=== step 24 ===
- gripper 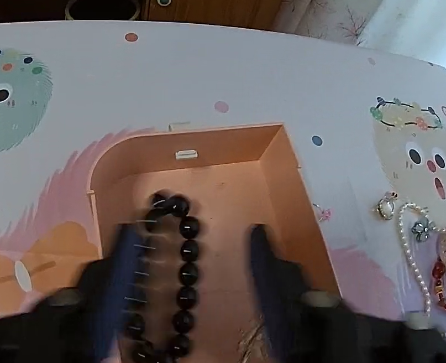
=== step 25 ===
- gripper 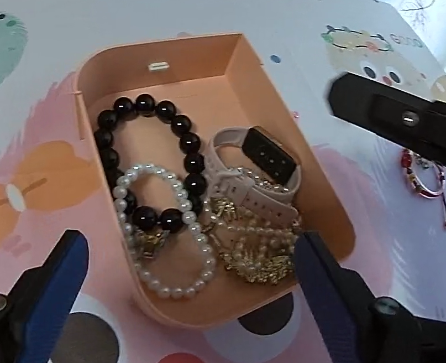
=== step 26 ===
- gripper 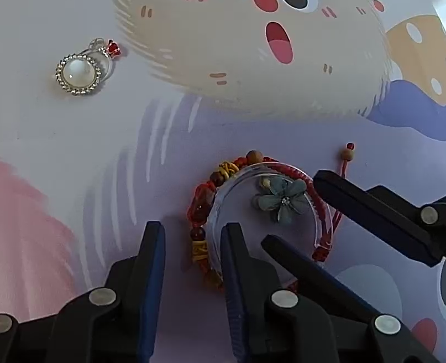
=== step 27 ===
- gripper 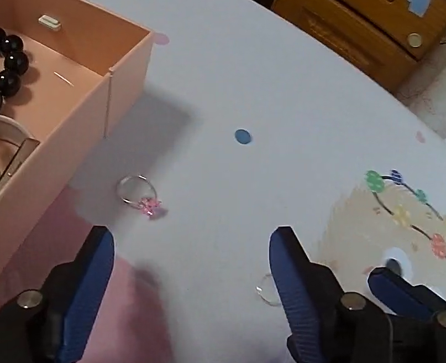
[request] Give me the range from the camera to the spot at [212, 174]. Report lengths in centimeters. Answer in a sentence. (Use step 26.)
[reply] It's roughly 13.9 centimeters from the lens.
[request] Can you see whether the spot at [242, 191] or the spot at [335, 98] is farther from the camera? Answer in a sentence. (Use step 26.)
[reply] That would be the spot at [335, 98].
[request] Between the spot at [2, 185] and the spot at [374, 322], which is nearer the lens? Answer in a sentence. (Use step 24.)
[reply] The spot at [374, 322] is in front.
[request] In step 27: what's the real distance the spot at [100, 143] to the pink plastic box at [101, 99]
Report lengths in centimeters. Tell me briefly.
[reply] Around 3.7 centimeters, point to point.
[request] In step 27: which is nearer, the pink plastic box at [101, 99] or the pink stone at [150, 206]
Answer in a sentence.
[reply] The pink plastic box is in front.
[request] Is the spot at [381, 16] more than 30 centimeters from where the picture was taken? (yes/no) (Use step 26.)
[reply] No.
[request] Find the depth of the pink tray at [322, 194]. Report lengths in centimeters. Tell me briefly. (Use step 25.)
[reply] Looks like 21.1 centimeters.
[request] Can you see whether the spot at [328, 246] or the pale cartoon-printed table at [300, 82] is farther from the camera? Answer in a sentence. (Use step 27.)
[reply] My answer is the pale cartoon-printed table at [300, 82].
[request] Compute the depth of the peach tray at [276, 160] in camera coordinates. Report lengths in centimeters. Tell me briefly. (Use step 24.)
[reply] 24.0 centimeters from the camera.
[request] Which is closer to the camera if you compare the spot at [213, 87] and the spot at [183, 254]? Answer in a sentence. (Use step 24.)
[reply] Pretty sure it's the spot at [183, 254].
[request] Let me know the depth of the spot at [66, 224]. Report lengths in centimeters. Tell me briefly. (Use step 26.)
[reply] About 12.1 centimeters from the camera.
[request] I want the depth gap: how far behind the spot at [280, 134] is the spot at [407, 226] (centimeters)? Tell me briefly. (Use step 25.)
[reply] Roughly 3.6 centimeters.
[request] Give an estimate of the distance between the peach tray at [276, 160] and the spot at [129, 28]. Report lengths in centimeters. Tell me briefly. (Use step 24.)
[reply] Best guess: 20.0 centimeters.
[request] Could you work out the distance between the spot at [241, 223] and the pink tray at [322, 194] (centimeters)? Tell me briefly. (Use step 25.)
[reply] Close to 5.5 centimeters.
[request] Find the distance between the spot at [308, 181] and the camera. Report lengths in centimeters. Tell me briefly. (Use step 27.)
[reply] About 20.2 centimeters.
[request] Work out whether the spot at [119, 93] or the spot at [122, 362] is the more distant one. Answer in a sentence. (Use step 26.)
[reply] The spot at [119, 93] sits farther back.
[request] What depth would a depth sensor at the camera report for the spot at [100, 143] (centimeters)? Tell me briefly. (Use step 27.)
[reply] Close to 16.8 centimeters.
